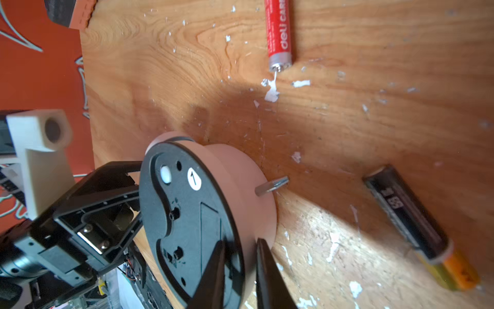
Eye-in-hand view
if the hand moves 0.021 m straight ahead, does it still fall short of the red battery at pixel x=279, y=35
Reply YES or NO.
YES.
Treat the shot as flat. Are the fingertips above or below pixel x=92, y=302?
Above.
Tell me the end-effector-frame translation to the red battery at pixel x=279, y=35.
0.021 m to the right; 0.099 m up; 0.053 m forward.
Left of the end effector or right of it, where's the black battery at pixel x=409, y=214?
Right.
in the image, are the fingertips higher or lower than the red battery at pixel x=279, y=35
Lower.
